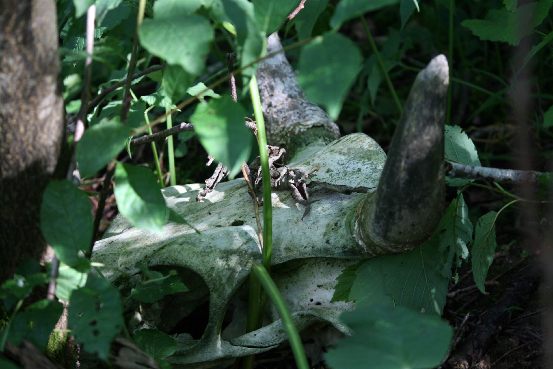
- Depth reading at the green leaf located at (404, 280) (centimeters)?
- around 57.0 cm
